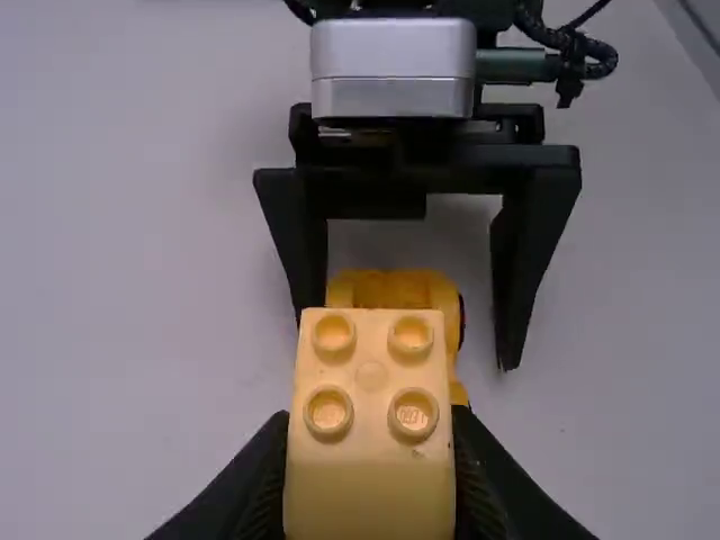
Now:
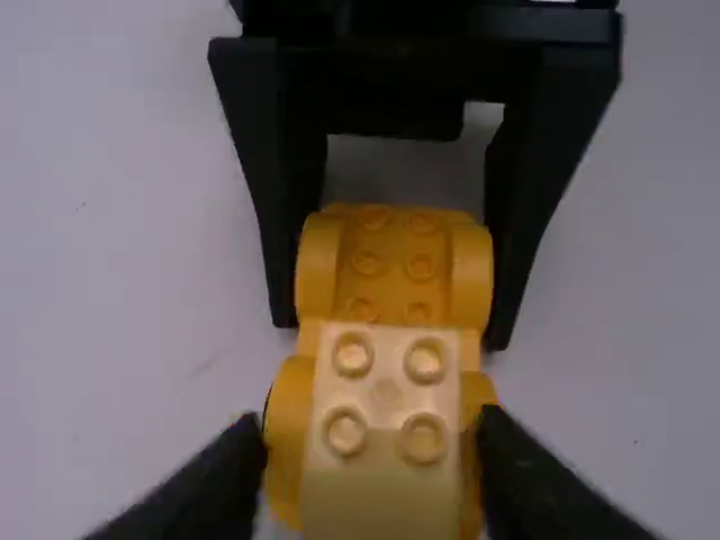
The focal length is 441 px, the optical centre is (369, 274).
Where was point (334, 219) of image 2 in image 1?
[347, 282]
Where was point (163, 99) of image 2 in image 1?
[209, 186]
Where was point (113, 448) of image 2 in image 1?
[188, 445]
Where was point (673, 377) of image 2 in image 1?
[591, 386]
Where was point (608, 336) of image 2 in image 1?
[545, 358]
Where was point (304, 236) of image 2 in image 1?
[326, 290]
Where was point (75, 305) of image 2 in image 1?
[153, 343]
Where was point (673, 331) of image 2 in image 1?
[592, 353]
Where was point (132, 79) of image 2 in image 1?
[184, 170]
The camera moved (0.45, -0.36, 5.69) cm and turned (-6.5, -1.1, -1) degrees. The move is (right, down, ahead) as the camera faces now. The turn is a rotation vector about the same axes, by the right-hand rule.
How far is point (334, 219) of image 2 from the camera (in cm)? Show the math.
Same point in image 1: (347, 282)
Lens distortion: small
With the camera's turn undone = (347, 282) rotated by (6.5, 1.1, 1) degrees = (356, 232)
Parallax in x = 356 − 334 = 22 px
Pixels from centre = 356 − 369 = -13 px
Depth = (focal length × move right − pixels from centre × move ahead) / parallax = (441 × 0.45 − (-13) × 5.69) / 22 = (198.45 − (-73.97)) / 22 = 272.42 / 22 = 12.4 cm
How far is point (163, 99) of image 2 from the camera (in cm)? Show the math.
Same point in image 1: (209, 186)
Lens distortion: small
With the camera's turn undone = (209, 186) rotated by (6.5, 1.1, 1) degrees = (216, 131)
Parallax in x = 216 − 163 = 53 px
Pixels from centre = 216 − 369 = -153 px
Depth = (focal length × move right − pixels from centre × move ahead) / parallax = (441 × 0.45 − (-153) × 5.69) / 53 = (198.45 − (-870.57)) / 53 = 1069.02 / 53 = 20.2 cm
